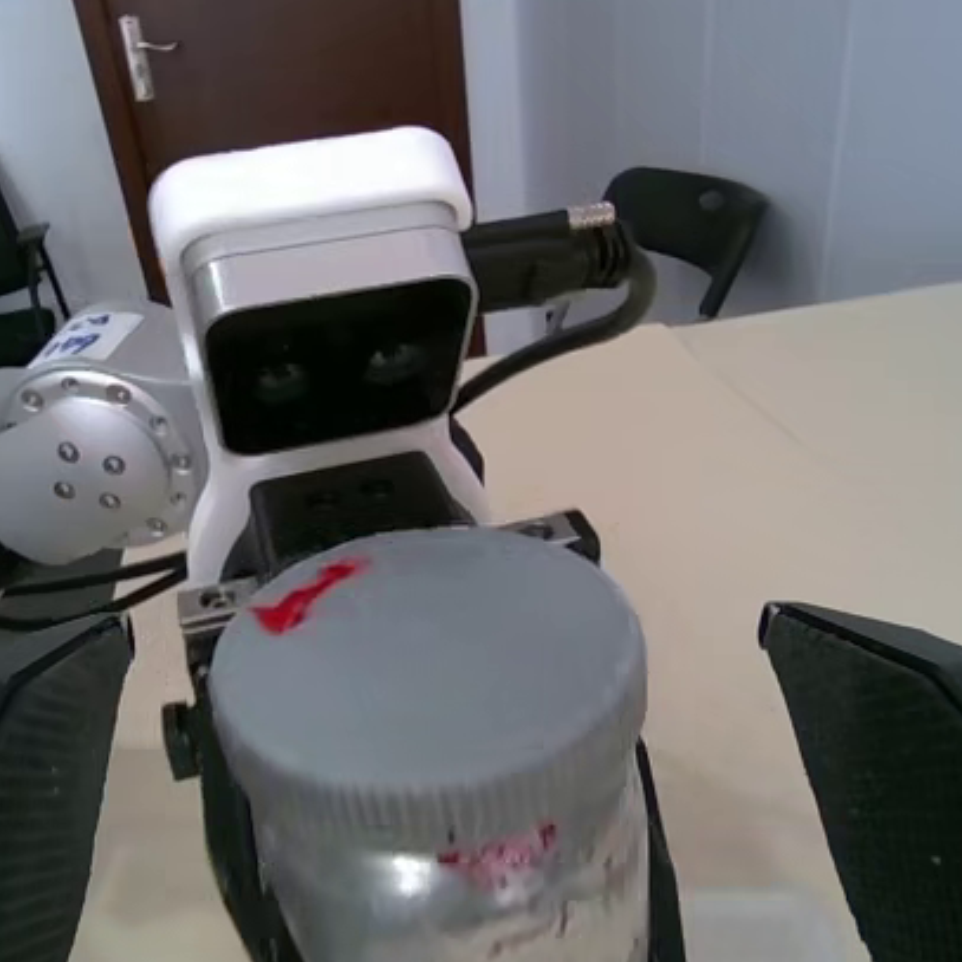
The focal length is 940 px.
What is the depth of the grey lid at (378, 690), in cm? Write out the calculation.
Physical size ~ 4.3 cm
Endpoints: (211, 690), (644, 690)
Size in the image = 644 - 211 = 433 px
Depth = focal length * physical size / size in the image = 940 * 4.3 / 433 = 9.3 cm
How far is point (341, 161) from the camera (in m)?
0.131
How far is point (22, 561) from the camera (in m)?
0.270
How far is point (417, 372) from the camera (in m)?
0.152
